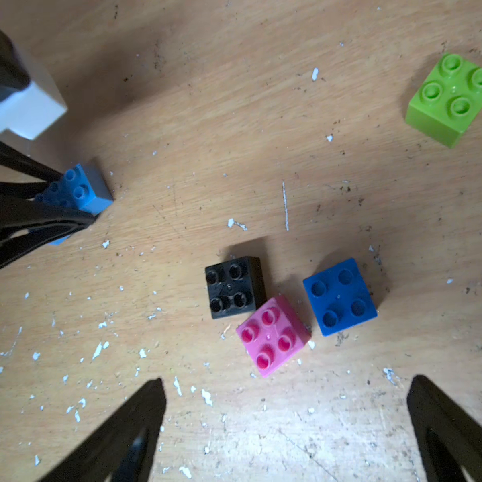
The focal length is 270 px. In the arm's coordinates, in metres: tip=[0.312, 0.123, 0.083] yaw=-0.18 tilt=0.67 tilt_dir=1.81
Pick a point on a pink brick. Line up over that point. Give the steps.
Pink brick: pixel (272, 336)
Going straight down, the gripper lands at: (317, 345)
Error right in the image ≈ -0.023 m
Error up in the image ≈ 0.007 m
Image right, in the arm's axes = (cos(yaw), sin(yaw)) = (cos(-0.18), sin(-0.18)) = (0.984, -0.179)
Image up, in the arm's axes = (-sin(yaw), cos(yaw)) = (0.179, 0.984)
Move = error right × image right + error up × image up = -0.023 × (0.984, -0.179) + 0.007 × (0.179, 0.984) = (-0.021, 0.011) m
New position = tip + move = (0.312, 0.123) + (-0.021, 0.011) = (0.291, 0.134) m
Distance to move = √((-0.021)² + 0.011²) = 0.024 m
Lined up to begin with (within 0.02 m)? 0.024 ≥ 0.02, so no
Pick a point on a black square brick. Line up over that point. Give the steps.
Black square brick: pixel (234, 288)
Going straight down, the gripper lands at: (317, 345)
Error right in the image ≈ -0.047 m
Error up in the image ≈ 0.032 m
Image right, in the arm's axes = (cos(yaw), sin(yaw)) = (cos(-0.18), sin(-0.18)) = (0.984, -0.179)
Image up, in the arm's axes = (-sin(yaw), cos(yaw)) = (0.179, 0.984)
Move = error right × image right + error up × image up = -0.047 × (0.984, -0.179) + 0.032 × (0.179, 0.984) = (-0.041, 0.040) m
New position = tip + move = (0.312, 0.123) + (-0.041, 0.040) = (0.271, 0.163) m
Distance to move = √((-0.041)² + 0.040²) = 0.057 m
Lined up to begin with (within 0.02 m)? 0.057 ≥ 0.02, so no
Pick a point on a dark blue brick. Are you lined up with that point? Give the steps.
Dark blue brick: pixel (340, 297)
Going straight down, the gripper lands at: (317, 345)
Error right in the image ≈ 0.016 m
Error up in the image ≈ 0.028 m
Image right, in the arm's axes = (cos(yaw), sin(yaw)) = (cos(-0.18), sin(-0.18)) = (0.984, -0.179)
Image up, in the arm's axes = (-sin(yaw), cos(yaw)) = (0.179, 0.984)
Move = error right × image right + error up × image up = 0.016 × (0.984, -0.179) + 0.028 × (0.179, 0.984) = (0.021, 0.025) m
New position = tip + move = (0.312, 0.123) + (0.021, 0.025) = (0.333, 0.148) m
Distance to move = √(0.021² + 0.025²) = 0.033 m
Lined up (within 0.02 m)? 0.033 ≥ 0.02, so no
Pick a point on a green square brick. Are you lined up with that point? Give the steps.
Green square brick: pixel (453, 97)
Going straight down, the gripper lands at: (317, 345)
Error right in the image ≈ 0.076 m
Error up in the image ≈ 0.125 m
Image right, in the arm's axes = (cos(yaw), sin(yaw)) = (cos(-0.18), sin(-0.18)) = (0.984, -0.179)
Image up, in the arm's axes = (-sin(yaw), cos(yaw)) = (0.179, 0.984)
Move = error right × image right + error up × image up = 0.076 × (0.984, -0.179) + 0.125 × (0.179, 0.984) = (0.097, 0.109) m
New position = tip + move = (0.312, 0.123) + (0.097, 0.109) = (0.409, 0.232) m
Distance to move = √(0.097² + 0.109²) = 0.146 m
Lined up (within 0.02 m)? 0.146 ≥ 0.02, so no
